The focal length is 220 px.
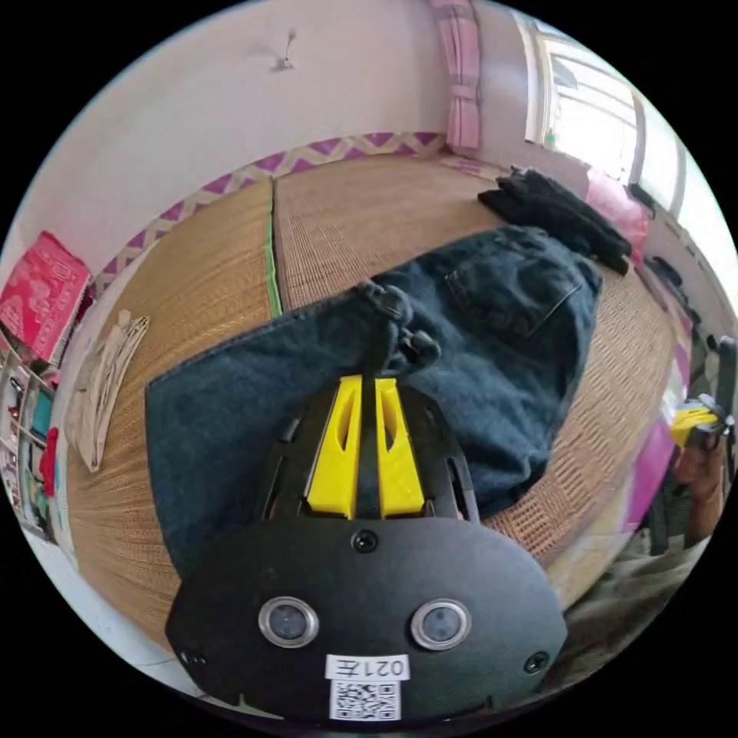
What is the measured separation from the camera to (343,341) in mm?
331

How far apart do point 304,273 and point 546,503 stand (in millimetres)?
638

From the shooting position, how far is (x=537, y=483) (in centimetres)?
23.0

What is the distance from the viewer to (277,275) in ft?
1.554

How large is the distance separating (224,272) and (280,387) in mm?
504

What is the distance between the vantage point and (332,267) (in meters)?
0.465

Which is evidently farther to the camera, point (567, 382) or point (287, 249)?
point (287, 249)

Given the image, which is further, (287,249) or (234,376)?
(287,249)

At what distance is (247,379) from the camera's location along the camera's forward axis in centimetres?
31.4

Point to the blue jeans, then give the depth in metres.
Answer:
(492, 330), 0.335 metres

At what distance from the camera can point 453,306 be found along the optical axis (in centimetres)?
36.3

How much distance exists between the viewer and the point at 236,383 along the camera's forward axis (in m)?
0.312

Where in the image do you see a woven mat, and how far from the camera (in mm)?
(346,207), 656 mm

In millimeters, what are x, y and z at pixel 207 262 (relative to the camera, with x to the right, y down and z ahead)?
(-598, -409, 586)

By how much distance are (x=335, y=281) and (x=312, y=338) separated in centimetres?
17.4

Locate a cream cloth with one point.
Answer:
(104, 377)

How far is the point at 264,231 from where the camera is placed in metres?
0.634

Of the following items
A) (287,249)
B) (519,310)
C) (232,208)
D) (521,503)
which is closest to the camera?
(521,503)

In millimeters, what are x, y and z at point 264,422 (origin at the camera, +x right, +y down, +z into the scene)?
(-155, 68, 285)

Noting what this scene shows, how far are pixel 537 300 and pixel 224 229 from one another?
3.998 feet
